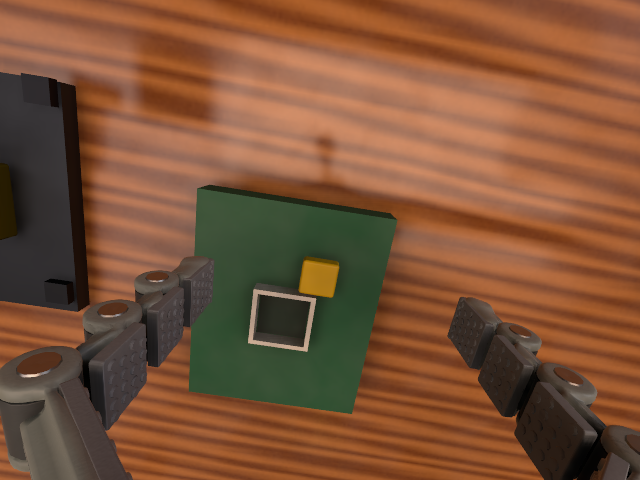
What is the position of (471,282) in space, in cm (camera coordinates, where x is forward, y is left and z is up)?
(23.3, -11.6, -3.2)

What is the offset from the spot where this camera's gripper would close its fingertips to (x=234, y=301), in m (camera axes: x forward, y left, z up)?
(0.070, 0.068, -0.016)

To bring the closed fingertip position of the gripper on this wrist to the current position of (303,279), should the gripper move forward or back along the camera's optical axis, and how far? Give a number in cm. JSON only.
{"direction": "forward", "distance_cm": 5.3}

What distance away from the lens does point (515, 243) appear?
224 mm

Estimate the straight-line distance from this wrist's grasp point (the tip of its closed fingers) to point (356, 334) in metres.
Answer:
0.088

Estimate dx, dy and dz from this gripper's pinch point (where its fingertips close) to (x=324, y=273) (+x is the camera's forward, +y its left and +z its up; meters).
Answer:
(0.052, 0.004, 0.006)

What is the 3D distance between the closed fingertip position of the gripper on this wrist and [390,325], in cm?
11.7

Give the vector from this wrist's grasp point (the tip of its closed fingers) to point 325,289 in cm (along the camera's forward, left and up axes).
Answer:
(5.5, 0.3, -0.5)

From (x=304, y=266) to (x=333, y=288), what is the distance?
0.080 feet

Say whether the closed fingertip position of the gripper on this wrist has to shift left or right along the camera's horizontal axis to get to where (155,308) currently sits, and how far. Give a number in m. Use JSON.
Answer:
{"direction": "left", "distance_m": 0.060}

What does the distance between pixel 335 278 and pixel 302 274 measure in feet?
0.071

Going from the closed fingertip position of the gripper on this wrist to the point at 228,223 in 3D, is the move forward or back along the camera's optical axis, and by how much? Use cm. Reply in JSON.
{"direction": "forward", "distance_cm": 5.4}

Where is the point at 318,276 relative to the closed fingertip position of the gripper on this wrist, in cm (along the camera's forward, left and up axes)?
(5.2, 0.8, 0.4)

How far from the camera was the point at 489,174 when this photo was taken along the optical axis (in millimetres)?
210

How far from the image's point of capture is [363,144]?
20.6 cm

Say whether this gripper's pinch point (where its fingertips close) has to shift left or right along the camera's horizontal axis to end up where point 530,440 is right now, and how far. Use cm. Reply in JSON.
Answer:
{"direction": "right", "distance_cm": 5.7}

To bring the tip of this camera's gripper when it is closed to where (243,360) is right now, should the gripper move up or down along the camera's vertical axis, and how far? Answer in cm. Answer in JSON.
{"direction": "down", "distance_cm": 6.3}

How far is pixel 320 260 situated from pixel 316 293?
22 mm

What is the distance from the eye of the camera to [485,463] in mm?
285

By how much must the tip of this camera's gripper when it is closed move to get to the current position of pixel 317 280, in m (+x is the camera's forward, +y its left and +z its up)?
(0.053, 0.009, 0.001)
